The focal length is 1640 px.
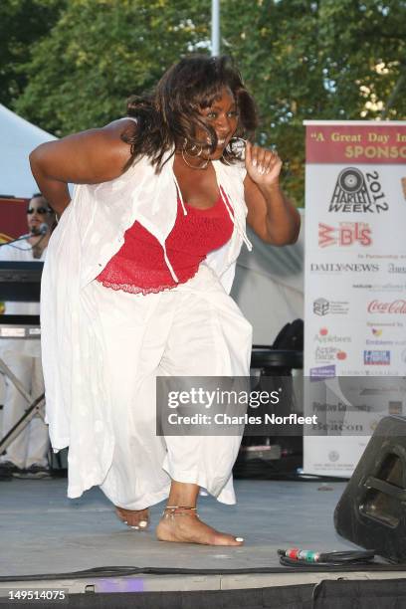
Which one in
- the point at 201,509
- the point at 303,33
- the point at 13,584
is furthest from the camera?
the point at 303,33

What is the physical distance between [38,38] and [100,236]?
33967 millimetres

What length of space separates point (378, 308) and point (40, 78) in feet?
84.7

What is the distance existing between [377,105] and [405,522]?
1045 inches

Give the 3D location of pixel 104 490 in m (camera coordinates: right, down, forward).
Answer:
(-0.37, 0.71, 6.25)

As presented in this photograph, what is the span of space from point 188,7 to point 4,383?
75.2 ft

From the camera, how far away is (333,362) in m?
10.5

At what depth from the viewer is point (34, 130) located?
13043 mm

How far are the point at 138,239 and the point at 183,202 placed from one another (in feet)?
0.75

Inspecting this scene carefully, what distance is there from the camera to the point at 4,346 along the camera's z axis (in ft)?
34.9

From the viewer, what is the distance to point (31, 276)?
344 inches

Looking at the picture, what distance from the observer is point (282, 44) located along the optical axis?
2838 centimetres

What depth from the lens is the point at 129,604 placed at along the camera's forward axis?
14.4ft

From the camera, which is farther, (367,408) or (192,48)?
(192,48)

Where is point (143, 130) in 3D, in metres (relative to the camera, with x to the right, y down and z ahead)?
(-0.21, -0.60, 5.67)

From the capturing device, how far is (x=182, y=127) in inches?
221

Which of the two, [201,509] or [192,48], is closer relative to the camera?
[201,509]

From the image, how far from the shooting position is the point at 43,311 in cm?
622

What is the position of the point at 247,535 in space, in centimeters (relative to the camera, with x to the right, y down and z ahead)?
(17, 87, 614)

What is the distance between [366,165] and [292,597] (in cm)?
622

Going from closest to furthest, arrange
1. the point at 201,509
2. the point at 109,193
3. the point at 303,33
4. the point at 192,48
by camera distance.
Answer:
the point at 109,193
the point at 201,509
the point at 303,33
the point at 192,48

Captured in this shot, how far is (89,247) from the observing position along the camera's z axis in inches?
235

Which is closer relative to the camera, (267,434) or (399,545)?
(399,545)
